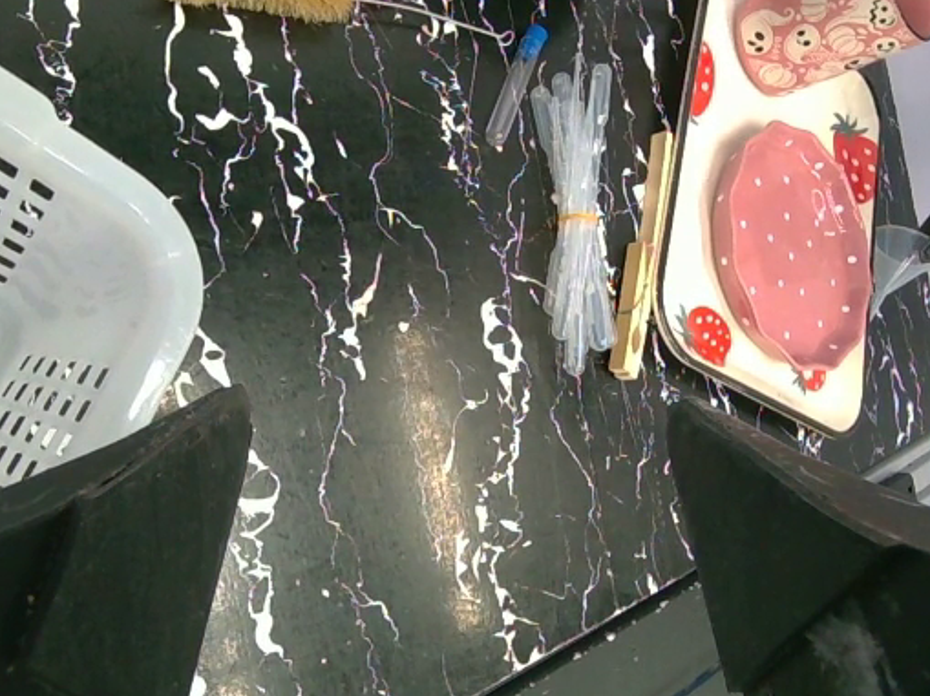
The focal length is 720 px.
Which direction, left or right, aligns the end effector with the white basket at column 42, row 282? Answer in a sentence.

To grasp the white basket at column 42, row 282, the jaws have to slide left.

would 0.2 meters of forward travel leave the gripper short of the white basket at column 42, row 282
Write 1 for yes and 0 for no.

0

